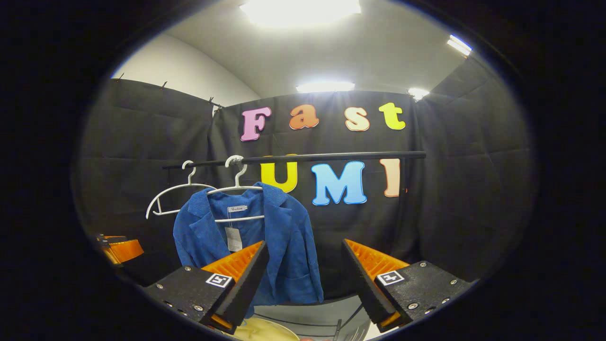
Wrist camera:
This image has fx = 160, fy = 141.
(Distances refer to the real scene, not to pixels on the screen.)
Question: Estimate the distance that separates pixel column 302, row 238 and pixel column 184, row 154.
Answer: 118.0 cm.

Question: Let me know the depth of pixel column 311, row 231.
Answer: 49.5 cm.

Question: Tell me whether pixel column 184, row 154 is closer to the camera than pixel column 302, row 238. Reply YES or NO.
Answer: NO.

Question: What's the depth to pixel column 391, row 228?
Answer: 88.9 cm.

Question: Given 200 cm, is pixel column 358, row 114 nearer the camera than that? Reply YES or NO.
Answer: YES.

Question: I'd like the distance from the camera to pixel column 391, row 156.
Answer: 33.7 cm.

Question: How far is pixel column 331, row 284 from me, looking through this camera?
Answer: 87.7 cm.

